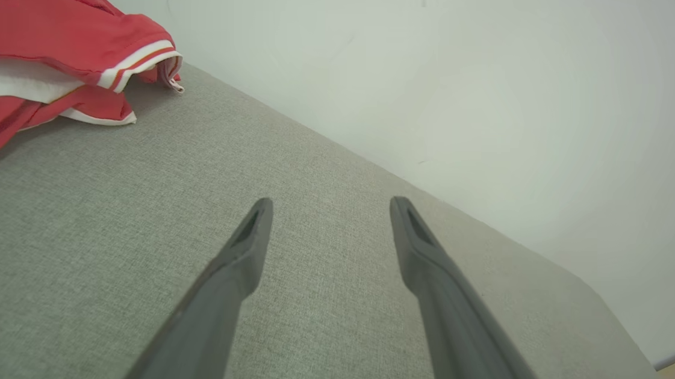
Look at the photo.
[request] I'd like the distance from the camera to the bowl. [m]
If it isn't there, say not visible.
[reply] not visible
[request] Does this frame include the garment? Answer yes or no.
[reply] Yes.
